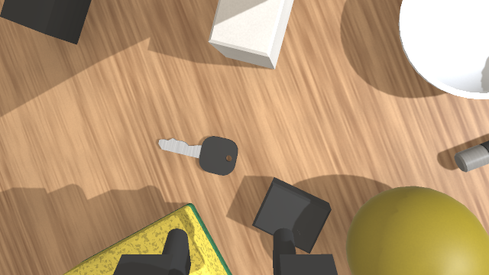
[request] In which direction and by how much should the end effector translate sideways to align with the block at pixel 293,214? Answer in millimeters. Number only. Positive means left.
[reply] -32
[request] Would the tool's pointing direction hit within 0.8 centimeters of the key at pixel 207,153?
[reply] No.
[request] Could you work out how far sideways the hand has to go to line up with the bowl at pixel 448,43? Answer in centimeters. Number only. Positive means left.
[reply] -11.8
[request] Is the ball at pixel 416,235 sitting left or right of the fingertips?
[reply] right
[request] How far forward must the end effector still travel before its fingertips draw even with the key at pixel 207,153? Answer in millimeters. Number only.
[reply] 84
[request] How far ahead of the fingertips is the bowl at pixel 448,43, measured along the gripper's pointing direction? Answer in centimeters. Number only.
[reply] 9.2
